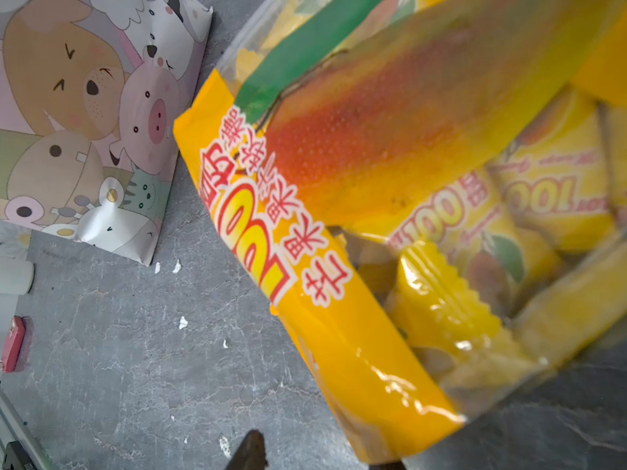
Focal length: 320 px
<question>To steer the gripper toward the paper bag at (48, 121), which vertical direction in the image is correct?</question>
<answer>up</answer>
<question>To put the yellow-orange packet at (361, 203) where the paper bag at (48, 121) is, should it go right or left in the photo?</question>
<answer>left</answer>
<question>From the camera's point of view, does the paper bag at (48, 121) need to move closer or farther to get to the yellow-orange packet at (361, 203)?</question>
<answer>closer</answer>
